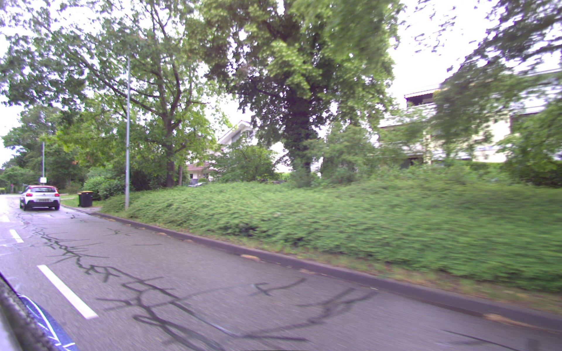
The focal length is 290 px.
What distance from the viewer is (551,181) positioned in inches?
550

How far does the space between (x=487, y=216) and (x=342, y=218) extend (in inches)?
106

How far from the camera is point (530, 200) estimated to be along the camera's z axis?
6.09 metres

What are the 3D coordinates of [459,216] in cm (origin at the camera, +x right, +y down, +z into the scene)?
(356, 79, 568)

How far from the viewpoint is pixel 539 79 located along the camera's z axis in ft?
16.0

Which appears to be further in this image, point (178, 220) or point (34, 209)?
point (34, 209)

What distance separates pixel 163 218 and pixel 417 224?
8444 mm

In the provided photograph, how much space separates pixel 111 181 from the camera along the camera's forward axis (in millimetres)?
23972

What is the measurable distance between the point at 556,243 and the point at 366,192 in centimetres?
509

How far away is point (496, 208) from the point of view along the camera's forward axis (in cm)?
568

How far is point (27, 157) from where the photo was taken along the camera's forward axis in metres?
53.8

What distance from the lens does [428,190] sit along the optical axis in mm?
8702

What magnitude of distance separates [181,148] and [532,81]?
62.9 ft

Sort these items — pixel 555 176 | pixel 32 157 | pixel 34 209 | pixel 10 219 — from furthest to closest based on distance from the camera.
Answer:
pixel 32 157, pixel 34 209, pixel 555 176, pixel 10 219

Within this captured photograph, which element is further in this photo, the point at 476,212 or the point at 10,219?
the point at 10,219

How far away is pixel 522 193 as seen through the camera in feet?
24.3

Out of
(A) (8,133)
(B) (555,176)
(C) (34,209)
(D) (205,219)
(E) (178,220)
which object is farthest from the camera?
(A) (8,133)

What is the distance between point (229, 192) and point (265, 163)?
11.4m

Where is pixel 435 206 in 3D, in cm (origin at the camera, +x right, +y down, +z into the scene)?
(349, 68, 640)

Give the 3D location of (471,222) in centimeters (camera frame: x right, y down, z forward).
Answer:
(336, 81, 503)

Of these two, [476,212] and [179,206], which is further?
[179,206]

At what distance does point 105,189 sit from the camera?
22.0 m

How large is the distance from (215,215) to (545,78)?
788cm
